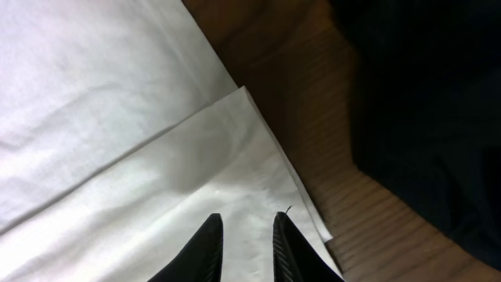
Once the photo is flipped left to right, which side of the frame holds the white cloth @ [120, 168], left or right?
Right
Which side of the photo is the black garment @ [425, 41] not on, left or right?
Left
